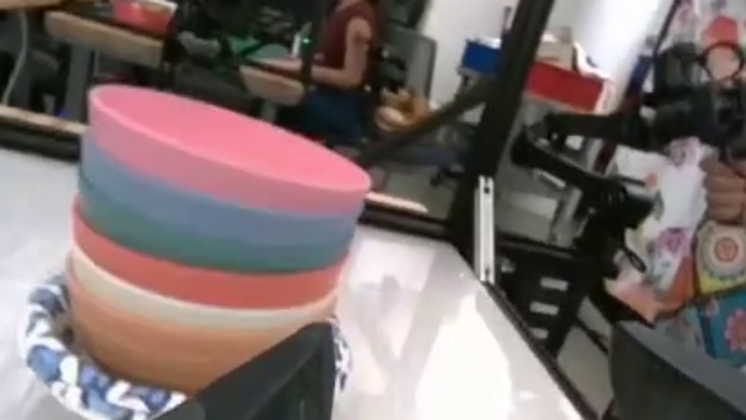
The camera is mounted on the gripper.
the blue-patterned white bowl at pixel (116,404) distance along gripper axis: 13.7cm
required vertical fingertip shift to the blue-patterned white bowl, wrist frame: down 10.7cm
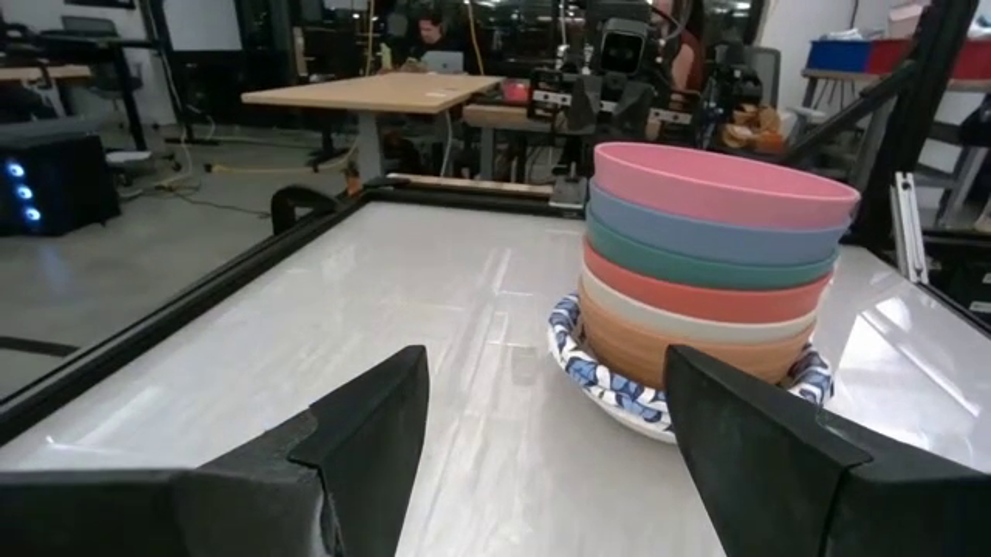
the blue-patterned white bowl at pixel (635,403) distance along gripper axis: 15.1cm
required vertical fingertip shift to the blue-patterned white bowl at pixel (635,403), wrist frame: down 10.8cm
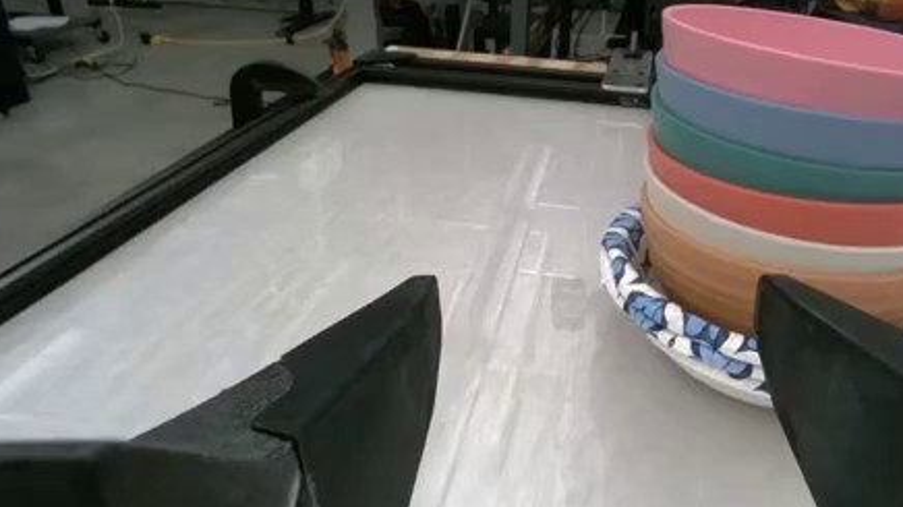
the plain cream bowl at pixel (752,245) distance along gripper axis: 16.0cm
